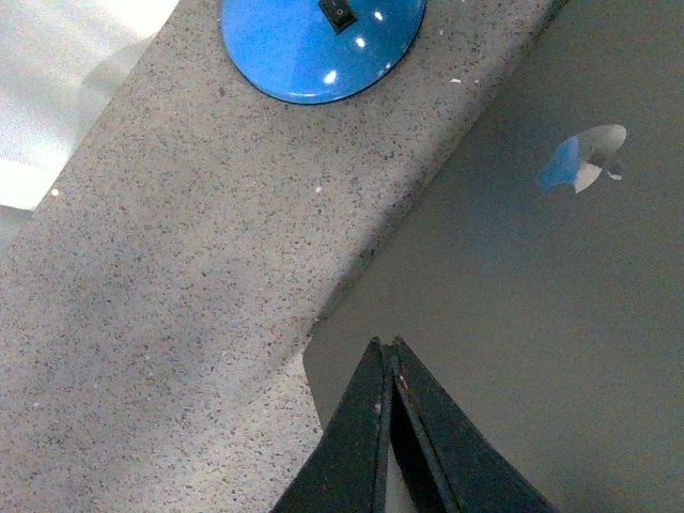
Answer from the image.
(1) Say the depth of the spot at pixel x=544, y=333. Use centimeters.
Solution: 21 centimeters from the camera.
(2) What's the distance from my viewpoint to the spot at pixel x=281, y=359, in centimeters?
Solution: The depth is 27 centimeters.
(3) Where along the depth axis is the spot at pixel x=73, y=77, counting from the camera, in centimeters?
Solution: I'd say 32 centimeters.
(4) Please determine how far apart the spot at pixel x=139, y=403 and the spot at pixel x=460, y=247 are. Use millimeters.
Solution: ~233 millimeters
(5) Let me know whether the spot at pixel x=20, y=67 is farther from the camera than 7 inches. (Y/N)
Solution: Y
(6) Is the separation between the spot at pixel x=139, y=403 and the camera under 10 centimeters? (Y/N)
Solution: N
